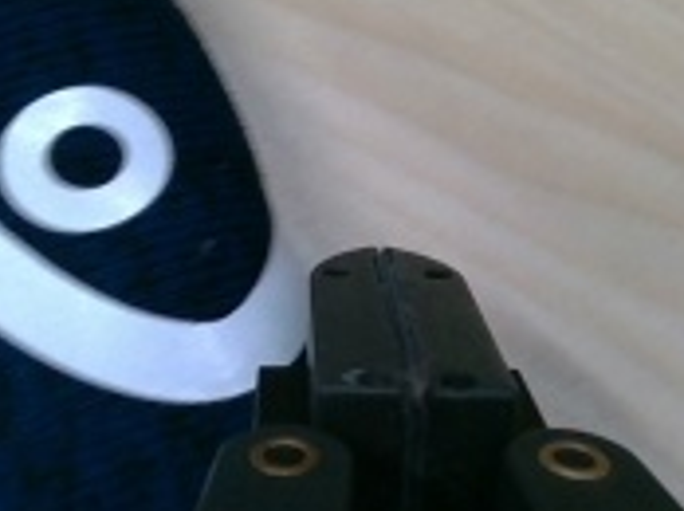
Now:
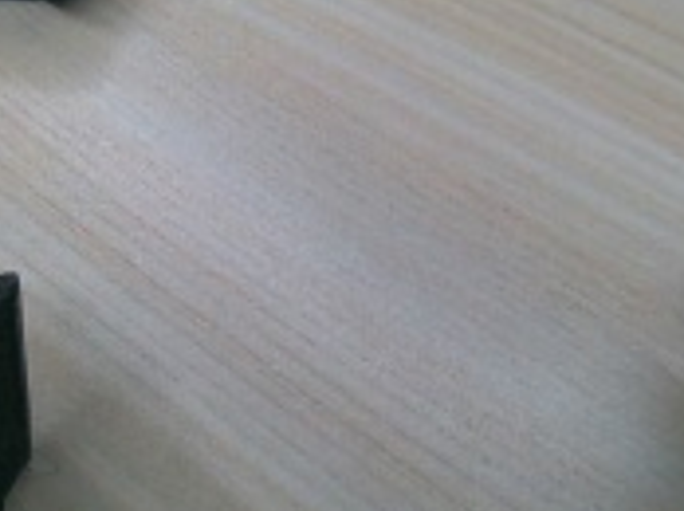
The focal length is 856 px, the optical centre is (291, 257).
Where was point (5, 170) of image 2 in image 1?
out of view
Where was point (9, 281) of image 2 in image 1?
on the gripper
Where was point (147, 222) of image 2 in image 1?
out of view
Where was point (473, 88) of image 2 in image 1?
out of view
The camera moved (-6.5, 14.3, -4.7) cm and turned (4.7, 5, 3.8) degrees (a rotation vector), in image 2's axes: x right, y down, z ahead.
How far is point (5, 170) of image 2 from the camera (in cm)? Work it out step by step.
Same point in image 1: out of view, so can't triangulate
Depth by eye ≈ 12.4 cm
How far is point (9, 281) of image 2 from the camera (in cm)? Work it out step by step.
Same point in image 1: it moves with the camera, so can't triangulate
Depth by eye ≈ 8.6 cm
